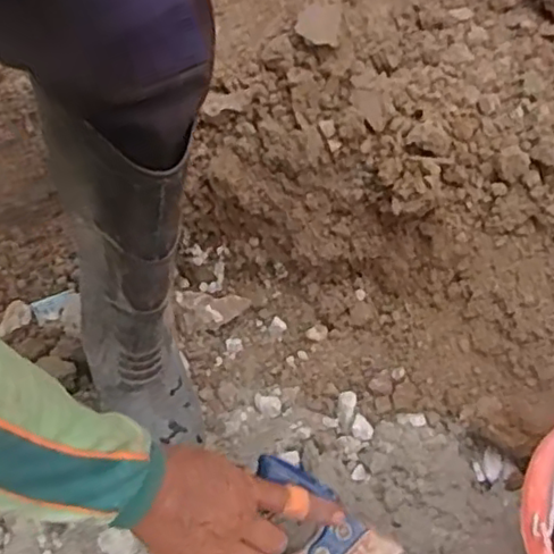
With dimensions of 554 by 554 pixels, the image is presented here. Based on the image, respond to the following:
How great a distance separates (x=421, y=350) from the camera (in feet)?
2.537

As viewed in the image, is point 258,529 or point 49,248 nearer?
point 258,529

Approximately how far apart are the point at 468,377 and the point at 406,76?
0.335m

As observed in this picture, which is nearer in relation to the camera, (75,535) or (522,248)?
(75,535)

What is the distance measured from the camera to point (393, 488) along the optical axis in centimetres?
69.5

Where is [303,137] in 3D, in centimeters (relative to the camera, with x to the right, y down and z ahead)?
(2.8, -14.4, 76.3)

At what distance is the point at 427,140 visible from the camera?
74.7 centimetres

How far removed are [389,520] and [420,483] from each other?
0.050m

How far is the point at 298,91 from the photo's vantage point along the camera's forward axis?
771mm

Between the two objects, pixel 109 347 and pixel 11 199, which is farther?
pixel 11 199

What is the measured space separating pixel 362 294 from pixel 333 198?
0.370ft

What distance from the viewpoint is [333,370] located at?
781 mm

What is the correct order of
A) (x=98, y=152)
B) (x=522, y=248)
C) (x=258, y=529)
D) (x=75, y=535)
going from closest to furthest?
(x=98, y=152) → (x=258, y=529) → (x=75, y=535) → (x=522, y=248)

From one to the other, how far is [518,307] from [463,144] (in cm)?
17.8

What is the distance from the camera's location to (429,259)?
0.773 m

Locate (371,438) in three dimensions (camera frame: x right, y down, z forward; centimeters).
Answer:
(10.0, 17.1, 72.9)

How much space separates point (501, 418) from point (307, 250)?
0.891ft

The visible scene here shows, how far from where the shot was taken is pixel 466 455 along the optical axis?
0.720m

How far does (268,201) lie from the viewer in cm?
78.2

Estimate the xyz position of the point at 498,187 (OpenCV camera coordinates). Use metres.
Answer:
(0.231, -0.091, 0.748)

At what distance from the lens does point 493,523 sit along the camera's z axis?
67.4cm

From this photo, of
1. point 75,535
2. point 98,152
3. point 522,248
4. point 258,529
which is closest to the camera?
point 98,152

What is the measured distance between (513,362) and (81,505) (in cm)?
49.6
